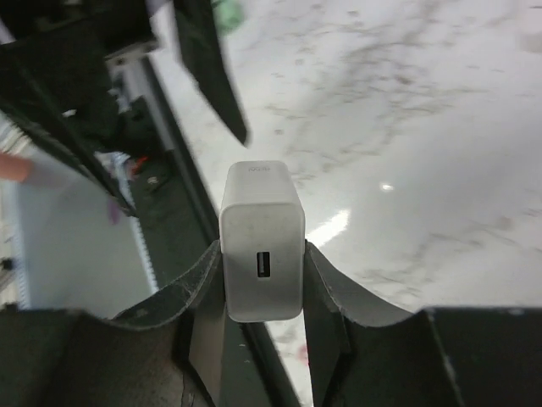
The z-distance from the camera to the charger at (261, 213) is 4.8in.
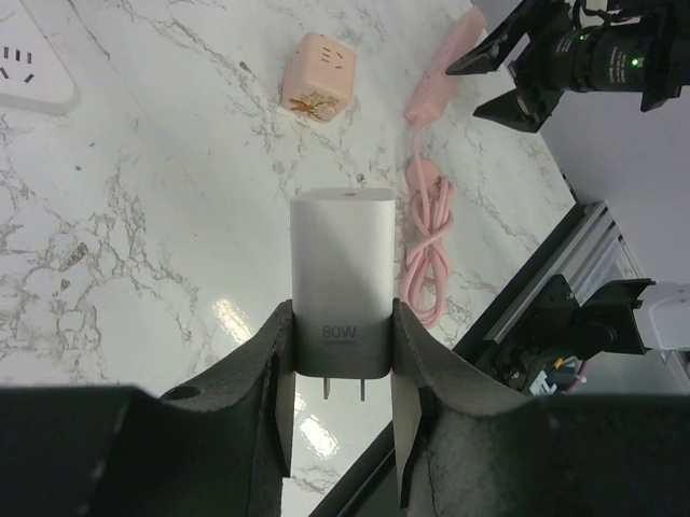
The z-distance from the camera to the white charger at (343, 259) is 4.8in.
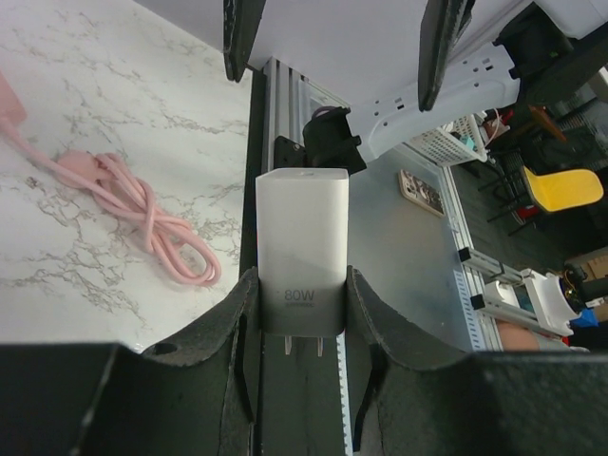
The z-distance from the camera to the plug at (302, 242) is 4.9in.
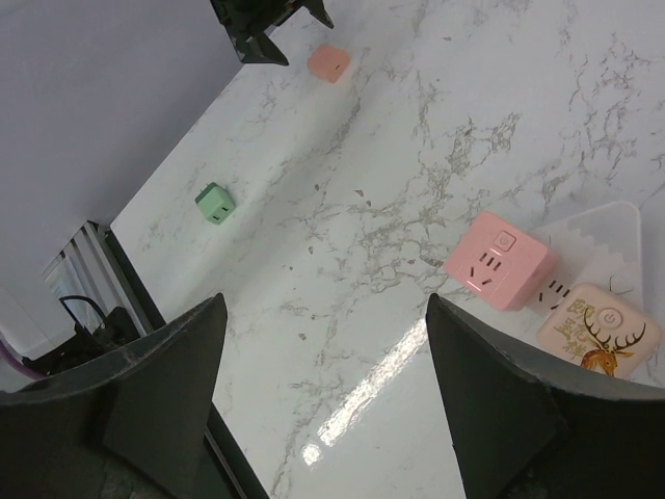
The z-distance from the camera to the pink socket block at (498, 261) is 12.1in.
